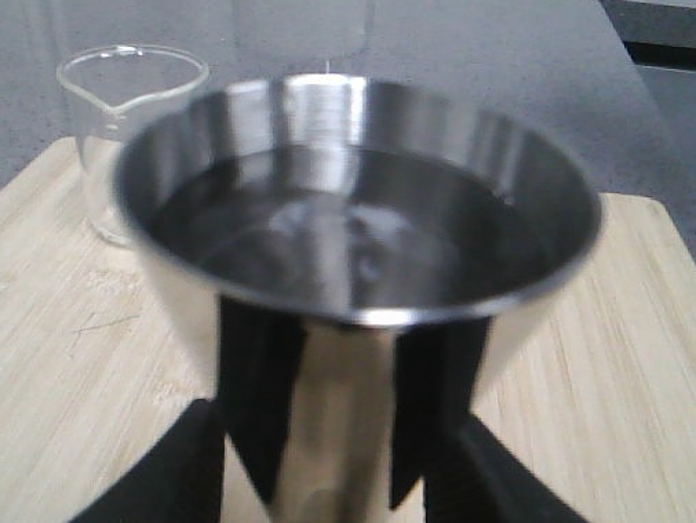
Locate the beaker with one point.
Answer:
(123, 124)

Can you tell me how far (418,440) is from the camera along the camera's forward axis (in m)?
0.08

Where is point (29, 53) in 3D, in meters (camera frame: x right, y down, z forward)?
(-0.217, -0.142, 0.459)

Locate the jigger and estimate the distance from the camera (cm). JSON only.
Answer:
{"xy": [349, 297], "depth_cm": 10.6}

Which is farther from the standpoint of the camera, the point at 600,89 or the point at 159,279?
the point at 600,89

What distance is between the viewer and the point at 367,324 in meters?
0.06

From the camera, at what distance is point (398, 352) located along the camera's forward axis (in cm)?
6.6

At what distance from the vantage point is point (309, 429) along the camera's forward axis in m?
0.08

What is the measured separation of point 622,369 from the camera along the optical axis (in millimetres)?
217

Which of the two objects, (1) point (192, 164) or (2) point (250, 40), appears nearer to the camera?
(1) point (192, 164)

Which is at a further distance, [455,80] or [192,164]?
[455,80]

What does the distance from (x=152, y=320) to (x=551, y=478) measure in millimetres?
129

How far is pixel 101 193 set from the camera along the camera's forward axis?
244 millimetres

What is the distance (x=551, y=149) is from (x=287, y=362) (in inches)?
2.15

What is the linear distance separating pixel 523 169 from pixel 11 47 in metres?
0.46

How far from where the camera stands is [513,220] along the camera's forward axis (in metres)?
0.10

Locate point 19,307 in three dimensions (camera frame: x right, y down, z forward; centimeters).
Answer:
(-10.7, 1.5, 22.1)

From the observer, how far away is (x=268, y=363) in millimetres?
70
